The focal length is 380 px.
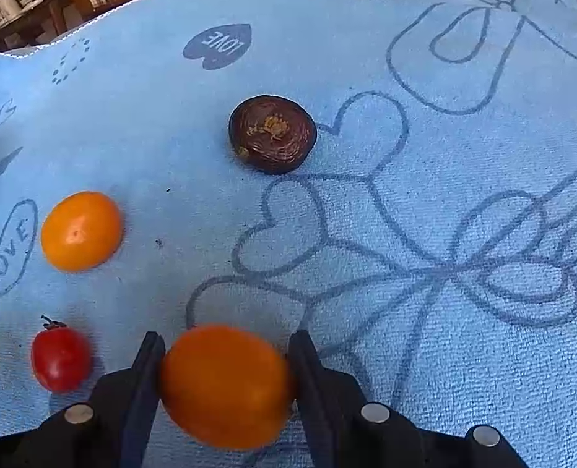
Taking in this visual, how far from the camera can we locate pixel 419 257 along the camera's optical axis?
14.4 cm

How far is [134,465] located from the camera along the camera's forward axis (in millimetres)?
68

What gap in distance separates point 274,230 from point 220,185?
0.141 feet

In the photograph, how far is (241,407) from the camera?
9.4 centimetres

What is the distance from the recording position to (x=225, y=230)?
17.3 cm

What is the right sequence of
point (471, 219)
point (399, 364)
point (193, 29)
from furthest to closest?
point (193, 29) → point (471, 219) → point (399, 364)

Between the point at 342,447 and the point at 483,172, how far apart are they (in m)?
0.140

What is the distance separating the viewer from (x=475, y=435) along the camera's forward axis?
0.071 meters

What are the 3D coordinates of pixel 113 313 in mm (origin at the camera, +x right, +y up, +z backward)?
(-79, -37, -158)

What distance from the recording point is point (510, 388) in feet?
0.352

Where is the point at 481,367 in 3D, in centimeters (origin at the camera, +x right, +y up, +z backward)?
(6.8, -4.5, -11.4)

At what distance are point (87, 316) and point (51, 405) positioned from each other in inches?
1.85

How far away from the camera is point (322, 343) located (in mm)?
133

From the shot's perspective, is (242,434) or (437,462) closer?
(437,462)

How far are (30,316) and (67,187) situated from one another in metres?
0.095

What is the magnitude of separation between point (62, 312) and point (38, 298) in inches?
0.96

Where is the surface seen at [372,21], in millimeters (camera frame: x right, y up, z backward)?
(71, 164, -261)

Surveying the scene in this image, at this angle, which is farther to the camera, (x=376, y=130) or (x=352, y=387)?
(x=376, y=130)

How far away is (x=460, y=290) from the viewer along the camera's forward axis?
0.436 ft

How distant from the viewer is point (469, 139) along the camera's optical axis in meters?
0.173

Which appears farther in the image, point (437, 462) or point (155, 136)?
point (155, 136)

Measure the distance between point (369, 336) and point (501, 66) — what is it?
19.1 centimetres

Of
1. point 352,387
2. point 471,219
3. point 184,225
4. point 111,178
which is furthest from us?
point 111,178
